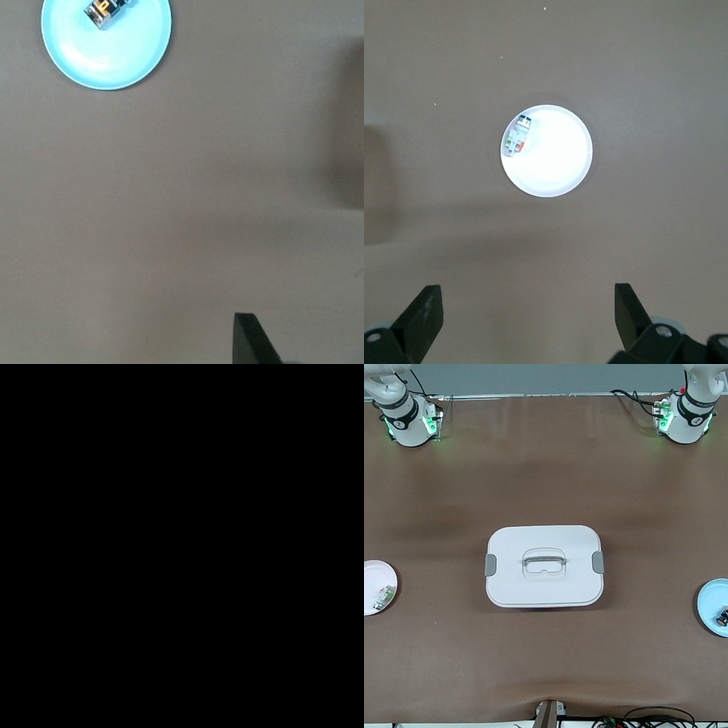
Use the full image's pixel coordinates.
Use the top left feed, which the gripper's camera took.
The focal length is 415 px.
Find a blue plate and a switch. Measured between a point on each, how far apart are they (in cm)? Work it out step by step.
Blue plate: pixel (136, 51), depth ≈ 60.5 cm
Switch: pixel (109, 6), depth ≈ 56.4 cm
Offset across the image ≈ 6.1 cm
Depth offset = 60.5 - 56.4 = 4.1 cm
Total distance = √(offset across the image² + depth offset²) = √(6.1² + 4.1²) = 7.3 cm
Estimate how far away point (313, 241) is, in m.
0.653
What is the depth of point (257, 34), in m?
0.600
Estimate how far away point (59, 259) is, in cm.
67.3
